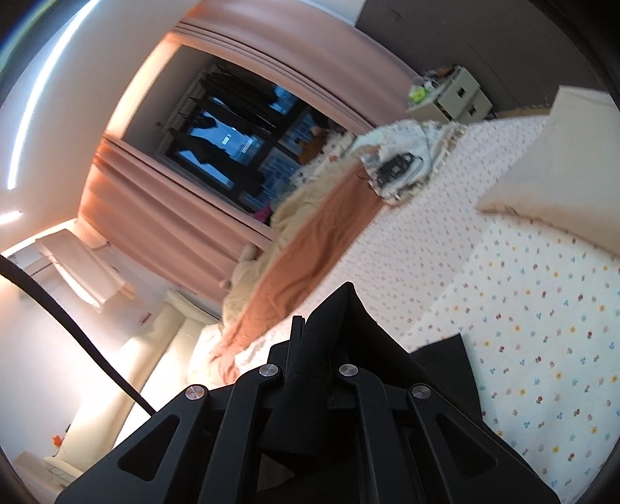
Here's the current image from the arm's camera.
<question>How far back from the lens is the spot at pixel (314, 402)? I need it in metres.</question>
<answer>0.067 m.</answer>
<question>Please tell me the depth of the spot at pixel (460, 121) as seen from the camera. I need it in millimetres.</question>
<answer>Depth: 922 mm.</answer>
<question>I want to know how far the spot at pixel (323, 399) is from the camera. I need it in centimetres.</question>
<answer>I'd say 6.8 cm.</answer>
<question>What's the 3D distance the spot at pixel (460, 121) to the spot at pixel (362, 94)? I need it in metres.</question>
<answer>Around 0.611 m, point to point.</answer>
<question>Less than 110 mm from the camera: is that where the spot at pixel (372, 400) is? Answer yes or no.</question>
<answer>yes</answer>
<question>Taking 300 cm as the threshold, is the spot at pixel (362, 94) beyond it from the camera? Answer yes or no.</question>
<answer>no</answer>
